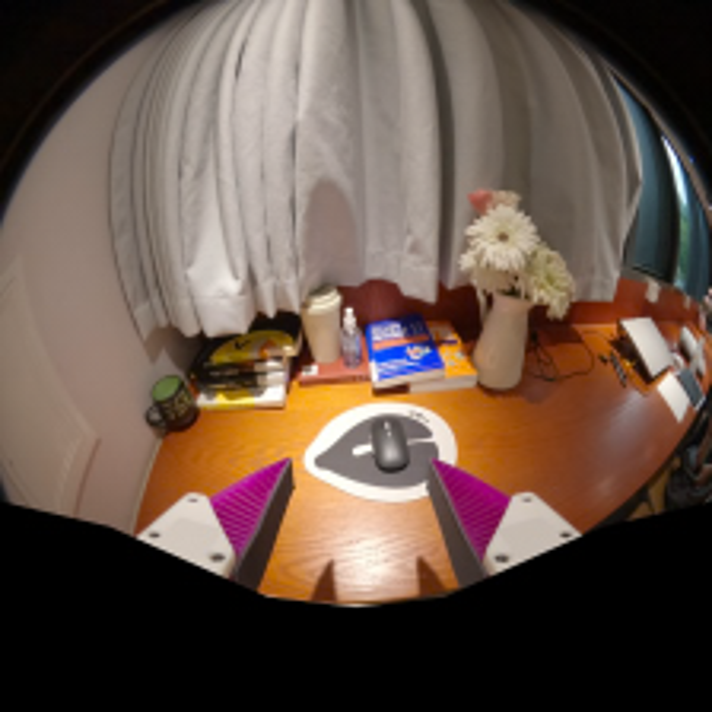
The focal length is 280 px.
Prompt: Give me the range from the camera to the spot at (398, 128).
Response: approximately 14.0 in

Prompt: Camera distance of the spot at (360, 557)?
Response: approximately 12.4 in

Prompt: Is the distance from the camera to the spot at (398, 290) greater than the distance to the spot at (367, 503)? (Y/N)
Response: Y

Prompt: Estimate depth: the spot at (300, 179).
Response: approximately 14.2 in

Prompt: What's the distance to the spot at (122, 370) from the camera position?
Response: approximately 15.4 in

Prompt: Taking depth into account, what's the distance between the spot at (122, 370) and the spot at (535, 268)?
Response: approximately 29.9 in

